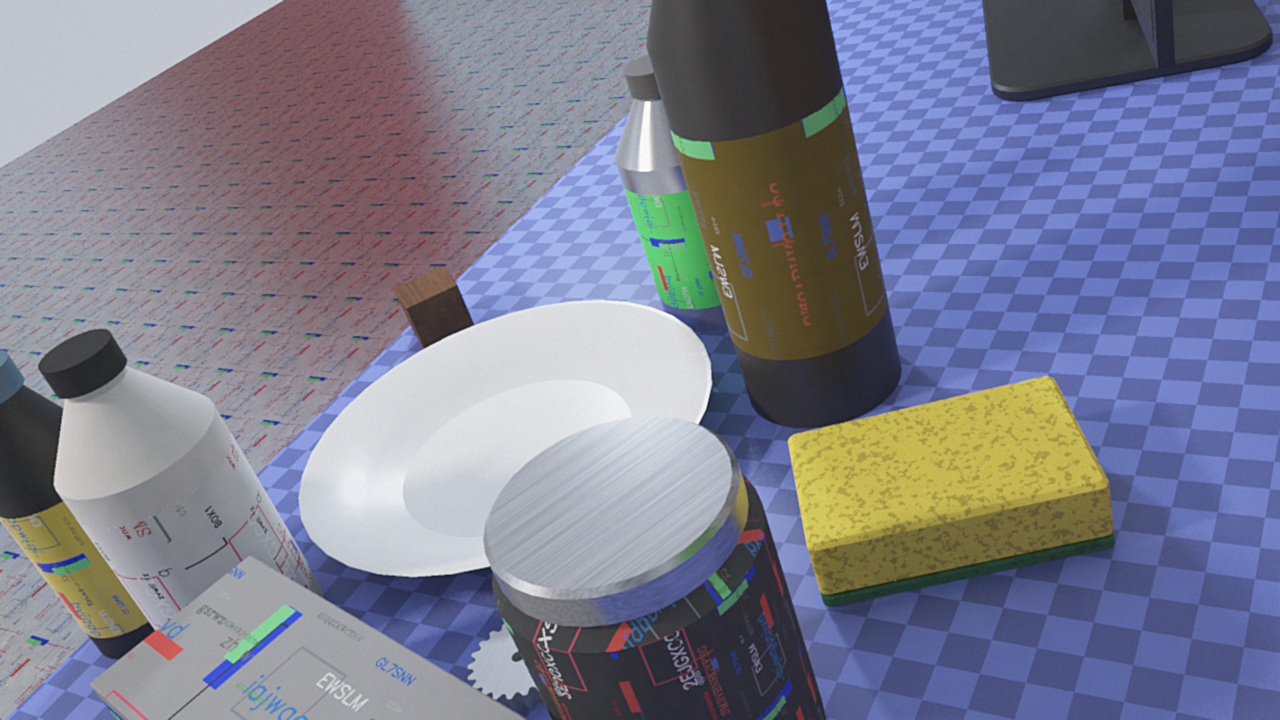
Measured from the camera, the block at pixel (434,307) is 71.8cm away.
Relative to the camera, the plate at pixel (484,424) is deeper than the bottle at pixel (158,480) by 16.2cm.
The camera is separated from the spot at pixel (268,510) by 52.7cm.
